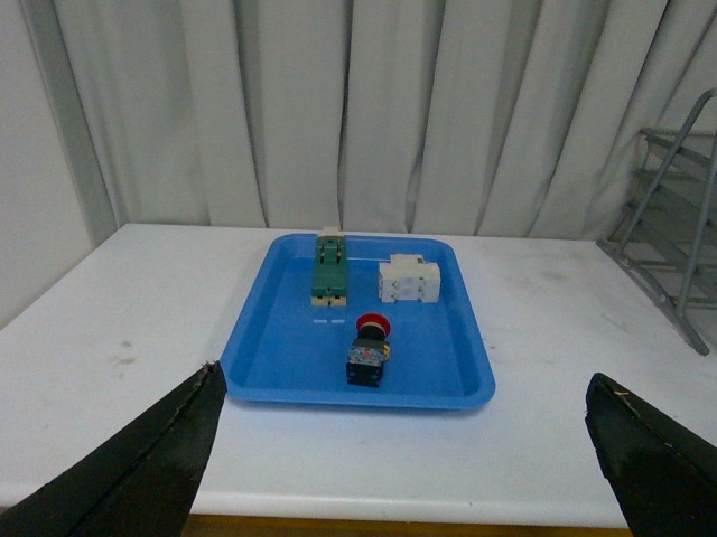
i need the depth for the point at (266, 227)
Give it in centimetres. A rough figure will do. 76 centimetres
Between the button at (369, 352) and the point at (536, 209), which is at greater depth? the point at (536, 209)
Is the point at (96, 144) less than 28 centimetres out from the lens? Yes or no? no
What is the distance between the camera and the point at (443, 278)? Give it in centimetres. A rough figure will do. 61 centimetres
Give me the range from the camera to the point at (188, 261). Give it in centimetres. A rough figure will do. 66 centimetres
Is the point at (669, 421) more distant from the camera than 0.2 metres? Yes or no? no
